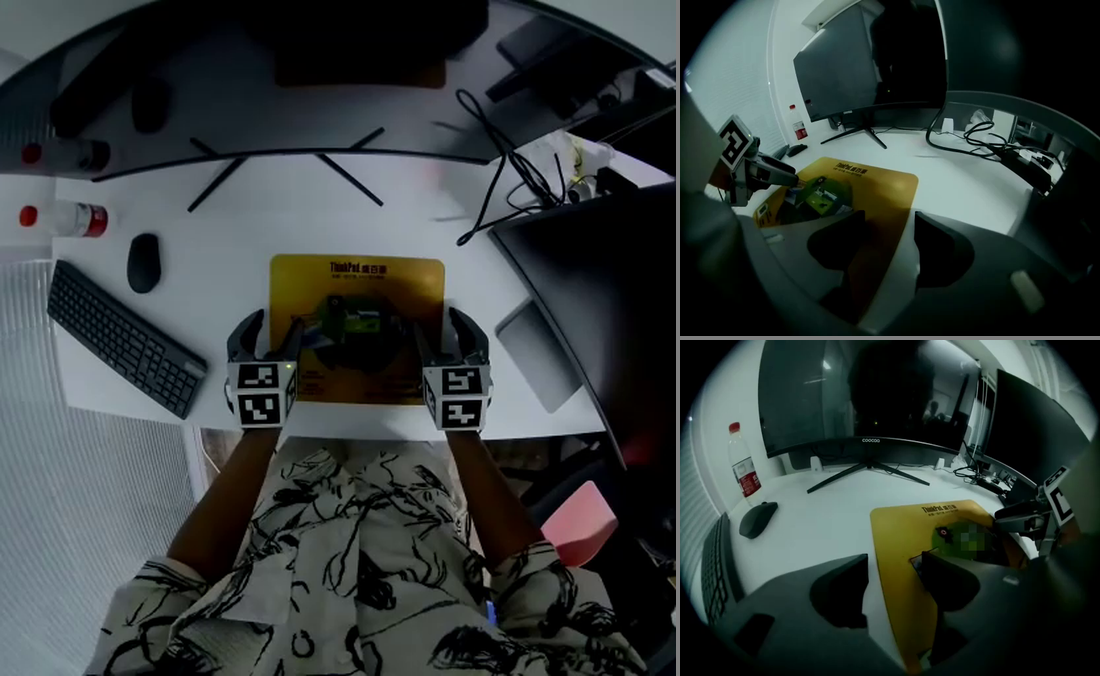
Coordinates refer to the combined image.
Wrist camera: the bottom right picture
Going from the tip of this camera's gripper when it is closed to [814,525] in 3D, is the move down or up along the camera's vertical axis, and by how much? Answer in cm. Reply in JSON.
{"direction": "up", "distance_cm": 2.4}

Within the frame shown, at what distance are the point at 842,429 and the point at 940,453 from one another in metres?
0.402

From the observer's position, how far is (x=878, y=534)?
0.445ft

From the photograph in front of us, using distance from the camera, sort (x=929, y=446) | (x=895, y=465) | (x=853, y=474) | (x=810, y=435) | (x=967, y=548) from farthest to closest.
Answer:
(x=895, y=465) > (x=853, y=474) > (x=929, y=446) > (x=810, y=435) > (x=967, y=548)

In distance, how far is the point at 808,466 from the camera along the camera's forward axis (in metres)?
0.296

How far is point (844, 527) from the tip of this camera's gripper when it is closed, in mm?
86

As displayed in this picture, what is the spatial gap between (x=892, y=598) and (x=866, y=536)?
8.2 cm

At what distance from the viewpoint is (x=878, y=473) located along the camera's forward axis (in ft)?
1.038

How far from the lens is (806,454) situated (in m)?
0.254

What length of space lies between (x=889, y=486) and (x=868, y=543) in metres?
0.164

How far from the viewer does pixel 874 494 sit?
215mm

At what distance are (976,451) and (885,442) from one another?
1219 mm

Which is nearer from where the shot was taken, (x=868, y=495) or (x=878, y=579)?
(x=878, y=579)

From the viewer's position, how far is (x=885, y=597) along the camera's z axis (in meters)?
0.078

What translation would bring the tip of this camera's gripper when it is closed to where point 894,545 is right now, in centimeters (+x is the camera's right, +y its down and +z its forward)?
(-0.4, -0.3, 1.4)

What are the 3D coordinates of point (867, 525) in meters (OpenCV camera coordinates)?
(-0.036, 0.029, 0.146)

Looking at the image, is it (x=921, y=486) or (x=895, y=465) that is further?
(x=895, y=465)

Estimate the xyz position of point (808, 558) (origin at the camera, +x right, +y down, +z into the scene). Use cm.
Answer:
(-10.2, 6.4, 9.3)

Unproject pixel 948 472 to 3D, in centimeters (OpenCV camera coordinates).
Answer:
(26.9, -16.3, 42.8)

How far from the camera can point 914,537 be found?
0.447ft

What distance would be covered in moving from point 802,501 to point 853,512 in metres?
0.129

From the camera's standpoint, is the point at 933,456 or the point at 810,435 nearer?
the point at 810,435

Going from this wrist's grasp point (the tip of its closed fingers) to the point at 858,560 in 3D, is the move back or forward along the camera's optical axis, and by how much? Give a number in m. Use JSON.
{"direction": "back", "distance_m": 0.035}

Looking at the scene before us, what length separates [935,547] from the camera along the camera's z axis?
125 millimetres

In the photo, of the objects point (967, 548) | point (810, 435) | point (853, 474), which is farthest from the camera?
point (853, 474)

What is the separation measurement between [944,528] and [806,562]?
0.203 metres

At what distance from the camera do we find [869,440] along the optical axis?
216 millimetres
